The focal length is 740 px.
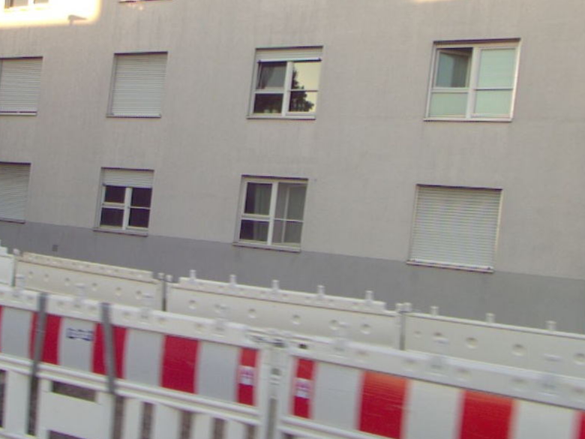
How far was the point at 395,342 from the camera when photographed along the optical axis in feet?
20.4

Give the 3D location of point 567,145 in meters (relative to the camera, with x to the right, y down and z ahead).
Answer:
(4.74, -1.22, 14.25)

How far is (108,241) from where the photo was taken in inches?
684

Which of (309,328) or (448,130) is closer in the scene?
(309,328)

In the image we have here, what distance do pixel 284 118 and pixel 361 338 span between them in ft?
33.7

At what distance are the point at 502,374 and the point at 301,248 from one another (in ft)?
32.9

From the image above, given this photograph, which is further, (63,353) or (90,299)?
(90,299)

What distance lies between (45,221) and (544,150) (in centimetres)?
1135

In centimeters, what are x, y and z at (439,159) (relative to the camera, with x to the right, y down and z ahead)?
(272, -108, 1496)

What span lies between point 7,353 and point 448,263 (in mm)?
11912

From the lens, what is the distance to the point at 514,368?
19.2 feet

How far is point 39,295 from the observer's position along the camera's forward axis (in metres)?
7.70

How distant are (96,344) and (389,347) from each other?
3.20 m

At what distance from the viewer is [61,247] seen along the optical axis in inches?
702

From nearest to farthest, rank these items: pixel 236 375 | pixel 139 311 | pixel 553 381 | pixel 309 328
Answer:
1. pixel 236 375
2. pixel 553 381
3. pixel 309 328
4. pixel 139 311

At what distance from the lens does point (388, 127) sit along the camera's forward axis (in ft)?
50.3

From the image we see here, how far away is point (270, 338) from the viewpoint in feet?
21.4

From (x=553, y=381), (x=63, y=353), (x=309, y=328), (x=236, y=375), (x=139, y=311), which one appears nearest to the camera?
(x=236, y=375)

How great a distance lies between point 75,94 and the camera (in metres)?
18.1

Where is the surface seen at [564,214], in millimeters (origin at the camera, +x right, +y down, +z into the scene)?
(4691, -36, 14144)

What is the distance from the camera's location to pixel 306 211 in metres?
15.9

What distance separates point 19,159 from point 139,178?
12.0 feet

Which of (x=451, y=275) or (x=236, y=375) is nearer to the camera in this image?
(x=236, y=375)
